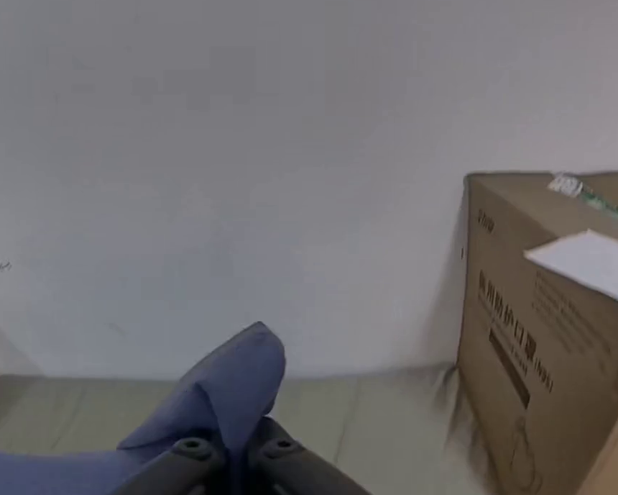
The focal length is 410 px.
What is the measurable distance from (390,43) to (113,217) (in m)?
0.755

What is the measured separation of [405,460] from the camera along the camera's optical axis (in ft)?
2.531

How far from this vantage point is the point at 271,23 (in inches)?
30.18

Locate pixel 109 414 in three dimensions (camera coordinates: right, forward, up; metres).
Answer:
(-0.514, 0.930, -0.447)

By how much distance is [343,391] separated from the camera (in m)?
0.998

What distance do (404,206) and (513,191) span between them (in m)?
0.249

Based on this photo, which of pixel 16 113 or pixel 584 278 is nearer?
pixel 584 278

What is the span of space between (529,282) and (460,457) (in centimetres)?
39.4

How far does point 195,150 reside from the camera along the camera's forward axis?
863mm

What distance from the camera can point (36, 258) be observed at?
37.60 inches

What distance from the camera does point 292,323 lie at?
1.019m

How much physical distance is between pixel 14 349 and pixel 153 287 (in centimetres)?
61.4

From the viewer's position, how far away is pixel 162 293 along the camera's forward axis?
0.988 meters

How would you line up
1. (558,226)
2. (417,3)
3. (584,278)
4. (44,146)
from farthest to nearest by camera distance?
(44,146) > (417,3) > (558,226) > (584,278)

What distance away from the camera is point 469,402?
909mm

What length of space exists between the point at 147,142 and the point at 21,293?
633 millimetres

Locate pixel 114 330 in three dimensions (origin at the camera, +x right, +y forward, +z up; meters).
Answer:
(-0.537, 1.031, -0.235)

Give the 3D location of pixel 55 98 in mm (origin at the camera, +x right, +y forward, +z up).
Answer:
(-592, 805, 366)

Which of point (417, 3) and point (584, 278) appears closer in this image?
point (584, 278)

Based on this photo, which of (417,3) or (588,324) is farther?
(417,3)

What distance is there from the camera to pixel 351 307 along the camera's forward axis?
100.5cm

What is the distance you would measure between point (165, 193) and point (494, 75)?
79.3cm

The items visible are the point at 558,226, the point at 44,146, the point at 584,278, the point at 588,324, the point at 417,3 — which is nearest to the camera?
the point at 584,278
